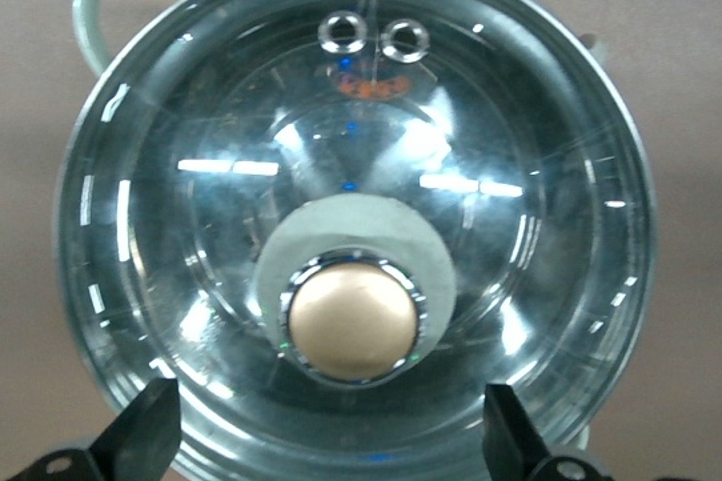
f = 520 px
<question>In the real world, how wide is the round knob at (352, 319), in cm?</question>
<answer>~3.7 cm</answer>
